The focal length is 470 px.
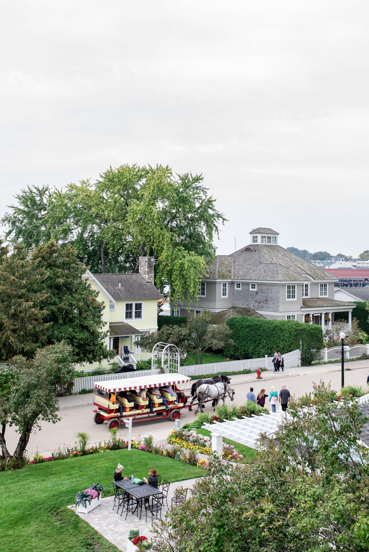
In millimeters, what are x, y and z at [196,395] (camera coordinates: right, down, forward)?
(597, 6065, 23961)

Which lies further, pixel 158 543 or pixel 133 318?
pixel 133 318

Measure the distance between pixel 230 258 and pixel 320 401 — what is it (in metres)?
43.6

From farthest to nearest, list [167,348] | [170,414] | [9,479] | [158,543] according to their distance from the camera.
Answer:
[167,348], [170,414], [9,479], [158,543]

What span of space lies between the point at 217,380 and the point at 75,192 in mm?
28065

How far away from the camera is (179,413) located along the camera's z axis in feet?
73.9

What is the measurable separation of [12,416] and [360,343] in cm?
3293

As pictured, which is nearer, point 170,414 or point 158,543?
point 158,543

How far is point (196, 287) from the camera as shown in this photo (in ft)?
135

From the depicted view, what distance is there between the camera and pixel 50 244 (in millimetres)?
26501

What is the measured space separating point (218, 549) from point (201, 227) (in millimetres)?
40206

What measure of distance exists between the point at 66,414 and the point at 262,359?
53.4 feet

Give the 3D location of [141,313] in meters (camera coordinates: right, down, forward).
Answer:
(-3.55, 3.11, 38.72)

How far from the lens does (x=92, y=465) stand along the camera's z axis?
52.8 feet

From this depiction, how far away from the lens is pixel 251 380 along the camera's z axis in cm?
3162

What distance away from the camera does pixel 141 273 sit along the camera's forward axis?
42127 millimetres

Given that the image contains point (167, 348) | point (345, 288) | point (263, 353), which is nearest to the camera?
point (167, 348)

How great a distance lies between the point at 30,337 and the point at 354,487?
2018cm

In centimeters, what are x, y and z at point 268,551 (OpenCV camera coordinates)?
(112, 366, 629)

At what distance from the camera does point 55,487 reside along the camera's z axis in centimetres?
1406

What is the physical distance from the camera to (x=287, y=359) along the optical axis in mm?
35473

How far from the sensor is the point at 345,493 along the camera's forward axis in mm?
5987

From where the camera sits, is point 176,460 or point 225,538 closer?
point 225,538
